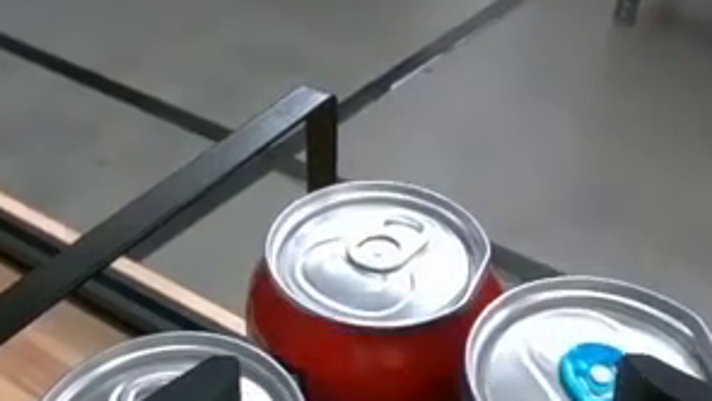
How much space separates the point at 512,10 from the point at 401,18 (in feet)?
1.297

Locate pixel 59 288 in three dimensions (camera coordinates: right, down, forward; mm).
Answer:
(-60, 18, 159)

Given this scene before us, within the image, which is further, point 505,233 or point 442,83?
point 442,83

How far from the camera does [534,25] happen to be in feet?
8.593

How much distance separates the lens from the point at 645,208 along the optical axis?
184.9 centimetres

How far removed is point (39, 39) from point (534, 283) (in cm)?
251.7

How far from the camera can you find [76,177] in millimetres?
1874

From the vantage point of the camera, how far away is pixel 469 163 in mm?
1984

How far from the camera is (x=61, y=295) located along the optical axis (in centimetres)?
15.9

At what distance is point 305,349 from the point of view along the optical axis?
0.171 metres

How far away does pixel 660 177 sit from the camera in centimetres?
196.0

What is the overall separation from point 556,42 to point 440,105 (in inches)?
22.63

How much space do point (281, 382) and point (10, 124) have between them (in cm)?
210.3

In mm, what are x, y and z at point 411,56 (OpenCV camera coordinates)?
(170, -430, 2406)

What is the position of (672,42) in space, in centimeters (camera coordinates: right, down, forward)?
(102.2, -50.7, 254.7)

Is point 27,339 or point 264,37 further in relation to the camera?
point 264,37

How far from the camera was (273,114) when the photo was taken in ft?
0.703

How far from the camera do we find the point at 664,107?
2.228 m

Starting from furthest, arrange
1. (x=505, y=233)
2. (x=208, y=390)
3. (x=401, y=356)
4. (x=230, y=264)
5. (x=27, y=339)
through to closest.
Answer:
(x=505, y=233)
(x=230, y=264)
(x=27, y=339)
(x=401, y=356)
(x=208, y=390)

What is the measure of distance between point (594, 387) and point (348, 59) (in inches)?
89.95

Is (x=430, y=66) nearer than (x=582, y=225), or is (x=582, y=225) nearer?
(x=582, y=225)

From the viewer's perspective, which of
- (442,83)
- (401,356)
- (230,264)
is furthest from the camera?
(442,83)

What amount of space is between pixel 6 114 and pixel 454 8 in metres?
1.445
